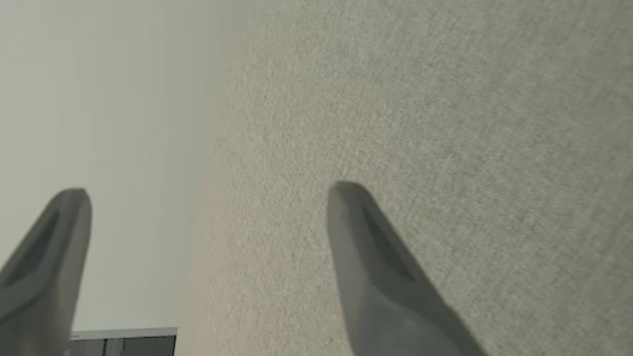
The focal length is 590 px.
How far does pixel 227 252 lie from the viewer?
40.1cm

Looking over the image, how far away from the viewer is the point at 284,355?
0.306m

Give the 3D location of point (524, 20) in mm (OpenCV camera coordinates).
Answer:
(54, -41, 162)

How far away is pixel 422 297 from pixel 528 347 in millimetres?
89

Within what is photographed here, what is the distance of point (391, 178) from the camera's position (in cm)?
21.4

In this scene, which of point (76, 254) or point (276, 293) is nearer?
point (76, 254)

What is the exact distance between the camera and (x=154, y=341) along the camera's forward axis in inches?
54.84

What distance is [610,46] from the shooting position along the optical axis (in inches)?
5.60

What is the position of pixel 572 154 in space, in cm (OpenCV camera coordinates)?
(5.9, -0.6, 15.2)

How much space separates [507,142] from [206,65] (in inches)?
24.83

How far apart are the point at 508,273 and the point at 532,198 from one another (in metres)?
0.022

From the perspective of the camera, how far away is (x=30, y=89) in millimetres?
697

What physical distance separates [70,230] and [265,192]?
0.233 meters

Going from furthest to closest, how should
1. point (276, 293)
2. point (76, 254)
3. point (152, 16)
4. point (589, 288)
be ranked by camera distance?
point (152, 16) → point (276, 293) → point (589, 288) → point (76, 254)

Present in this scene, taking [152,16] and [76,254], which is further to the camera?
[152,16]

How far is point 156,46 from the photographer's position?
28.55 inches

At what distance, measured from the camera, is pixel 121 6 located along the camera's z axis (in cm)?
68.1

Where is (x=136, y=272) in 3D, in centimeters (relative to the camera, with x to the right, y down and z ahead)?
(-28.3, 15.1, 91.9)

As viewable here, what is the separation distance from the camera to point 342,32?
0.789 feet

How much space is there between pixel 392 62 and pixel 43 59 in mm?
607

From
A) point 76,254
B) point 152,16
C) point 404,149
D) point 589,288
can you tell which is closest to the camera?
point 76,254

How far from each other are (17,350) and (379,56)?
170mm
